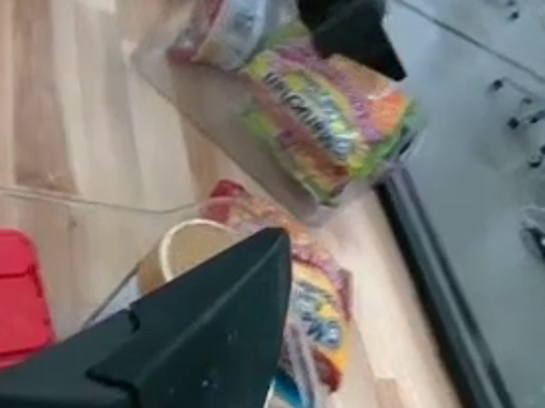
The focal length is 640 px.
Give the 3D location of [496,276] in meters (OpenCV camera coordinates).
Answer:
(0.920, 0.304, 2.566)

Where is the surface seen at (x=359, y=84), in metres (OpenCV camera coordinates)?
(0.077, -0.106, 0.560)

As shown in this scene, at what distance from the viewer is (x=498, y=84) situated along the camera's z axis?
4.095 meters

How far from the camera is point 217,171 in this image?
57.3 centimetres

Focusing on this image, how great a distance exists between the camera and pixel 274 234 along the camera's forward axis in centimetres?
10.6

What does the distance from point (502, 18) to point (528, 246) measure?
106.16 inches

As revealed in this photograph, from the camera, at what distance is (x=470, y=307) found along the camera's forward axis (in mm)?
2318

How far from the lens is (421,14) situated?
3.988m

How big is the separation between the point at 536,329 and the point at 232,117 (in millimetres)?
2261

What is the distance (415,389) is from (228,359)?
50.3cm

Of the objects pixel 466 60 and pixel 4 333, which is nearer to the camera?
pixel 4 333

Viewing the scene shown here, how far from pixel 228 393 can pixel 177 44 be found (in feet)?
1.871

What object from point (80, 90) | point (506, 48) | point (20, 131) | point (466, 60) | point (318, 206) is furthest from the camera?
point (506, 48)

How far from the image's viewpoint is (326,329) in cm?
47.6

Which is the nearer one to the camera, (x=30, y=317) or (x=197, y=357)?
(x=197, y=357)

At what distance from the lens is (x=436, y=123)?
3.139m

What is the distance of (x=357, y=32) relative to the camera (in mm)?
430

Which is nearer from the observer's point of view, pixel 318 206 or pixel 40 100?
pixel 40 100

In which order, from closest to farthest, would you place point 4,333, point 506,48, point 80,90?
point 4,333, point 80,90, point 506,48

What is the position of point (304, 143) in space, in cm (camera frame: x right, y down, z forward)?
(2.9, -5.2, 56.0)

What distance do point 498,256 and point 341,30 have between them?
96.85 inches

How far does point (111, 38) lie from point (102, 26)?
0.044ft

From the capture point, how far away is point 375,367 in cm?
53.8
